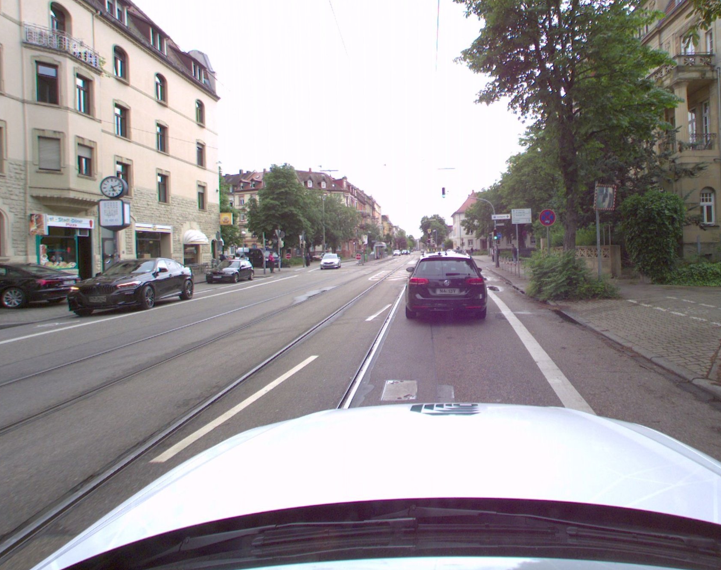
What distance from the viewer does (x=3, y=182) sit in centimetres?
2066

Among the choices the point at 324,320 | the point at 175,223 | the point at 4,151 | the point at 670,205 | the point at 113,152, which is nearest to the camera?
the point at 324,320

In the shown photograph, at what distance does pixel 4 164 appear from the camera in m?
20.7

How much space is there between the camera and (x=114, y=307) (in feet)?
46.5

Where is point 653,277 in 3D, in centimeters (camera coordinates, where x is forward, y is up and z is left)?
(1274, 20, -1017)

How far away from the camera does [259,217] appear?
59642 mm

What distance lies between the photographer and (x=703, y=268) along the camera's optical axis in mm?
11925

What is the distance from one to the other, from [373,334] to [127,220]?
1709 cm

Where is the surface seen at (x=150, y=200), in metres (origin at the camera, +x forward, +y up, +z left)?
(30.18, 5.64, 13.40)

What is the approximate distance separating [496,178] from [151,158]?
3627 cm

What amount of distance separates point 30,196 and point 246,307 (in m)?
15.0

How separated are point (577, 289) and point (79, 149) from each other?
24.4 m

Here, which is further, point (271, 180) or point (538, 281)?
point (271, 180)

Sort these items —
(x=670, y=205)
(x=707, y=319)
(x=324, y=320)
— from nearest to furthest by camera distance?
(x=707, y=319), (x=324, y=320), (x=670, y=205)

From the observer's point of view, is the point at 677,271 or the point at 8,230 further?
the point at 8,230

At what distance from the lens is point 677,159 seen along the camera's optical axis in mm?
16580

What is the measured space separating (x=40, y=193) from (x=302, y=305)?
642 inches

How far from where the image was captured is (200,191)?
36597mm

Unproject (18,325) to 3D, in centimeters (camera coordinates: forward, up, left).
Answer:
(1325, -97, 892)

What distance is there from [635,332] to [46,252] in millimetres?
25141

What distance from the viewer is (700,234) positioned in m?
14.5

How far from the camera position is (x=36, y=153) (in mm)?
21713

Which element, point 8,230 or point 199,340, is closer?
point 199,340
